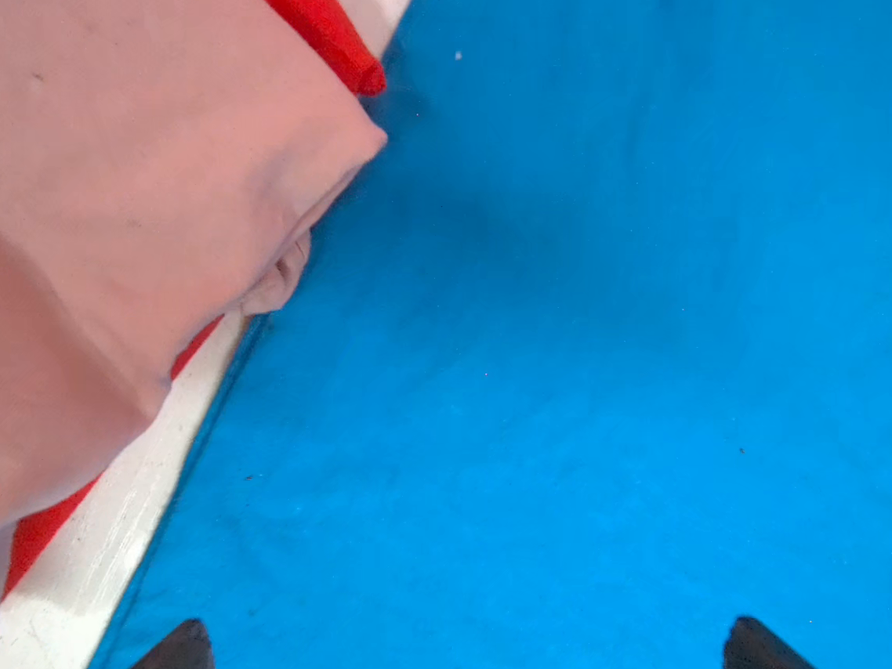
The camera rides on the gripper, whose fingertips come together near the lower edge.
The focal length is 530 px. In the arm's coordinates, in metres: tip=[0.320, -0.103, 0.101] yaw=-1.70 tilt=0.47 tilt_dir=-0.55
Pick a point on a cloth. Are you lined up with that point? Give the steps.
Cloth: pixel (747, 320)
Spot straight below the gripper: (408, 500)
Error right in the picture: about 0.130 m
Error up in the picture: about 0.058 m
Picture right, in the arm's axes = (cos(yaw), sin(yaw)) = (cos(-1.70), sin(-1.70)) = (-0.129, -0.992)
Picture up, in the arm's axes = (-sin(yaw), cos(yaw)) = (0.992, -0.129)
Move = error right * picture right + error up * picture up = 0.130 * (-0.129, -0.992) + 0.058 * (0.992, -0.129) = (0.041, -0.136) m
Target = tip + move = (0.320, -0.103) + (0.041, -0.136) = (0.361, -0.239) m
Length of the move = sqrt(0.041^2 + (-0.136)^2) = 0.142 m
Lined up (within 0.02 m)? 0.142 >= 0.02, so no
